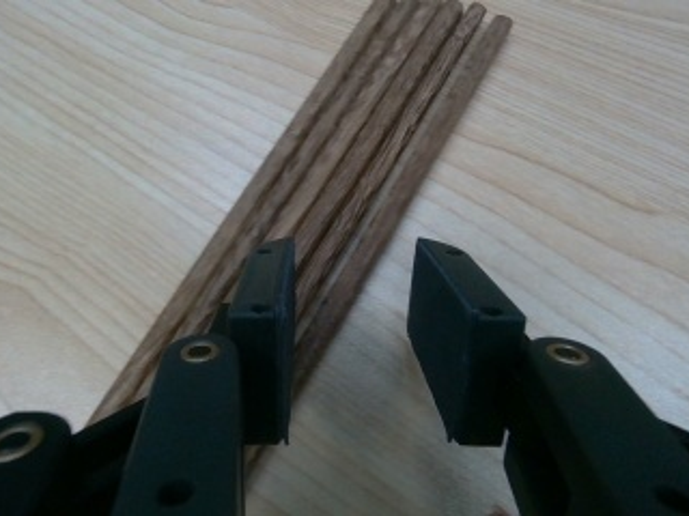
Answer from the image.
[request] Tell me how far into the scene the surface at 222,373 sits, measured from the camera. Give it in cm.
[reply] About 6.4 centimeters from the camera.
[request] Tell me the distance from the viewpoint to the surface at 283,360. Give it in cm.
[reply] About 7.4 centimeters.
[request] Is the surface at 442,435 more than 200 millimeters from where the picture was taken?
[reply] no
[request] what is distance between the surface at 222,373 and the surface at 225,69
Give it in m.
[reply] Somewhere around 0.125 meters.
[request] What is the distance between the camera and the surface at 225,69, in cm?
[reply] Around 15.6 centimeters.
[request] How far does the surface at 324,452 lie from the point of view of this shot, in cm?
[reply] Close to 10.3 centimeters.
